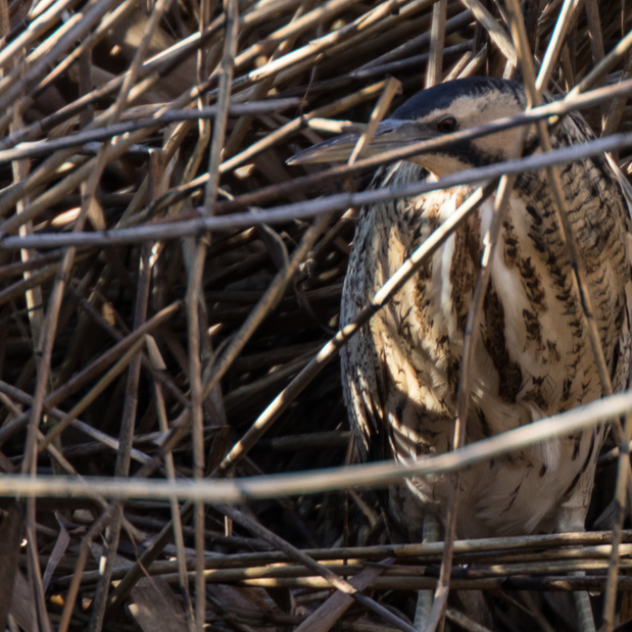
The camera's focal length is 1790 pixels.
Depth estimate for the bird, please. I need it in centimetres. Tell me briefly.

Roughly 96.3 cm.

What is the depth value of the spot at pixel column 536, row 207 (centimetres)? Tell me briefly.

Approximately 94.0 cm.

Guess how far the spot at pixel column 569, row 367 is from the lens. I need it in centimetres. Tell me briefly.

The camera is 98.6 cm from the spot at pixel column 569, row 367.

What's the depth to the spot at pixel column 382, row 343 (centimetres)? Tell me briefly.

It's about 103.0 cm away.

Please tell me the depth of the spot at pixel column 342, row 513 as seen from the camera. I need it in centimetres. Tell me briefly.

It's roughly 116.8 cm from the lens.

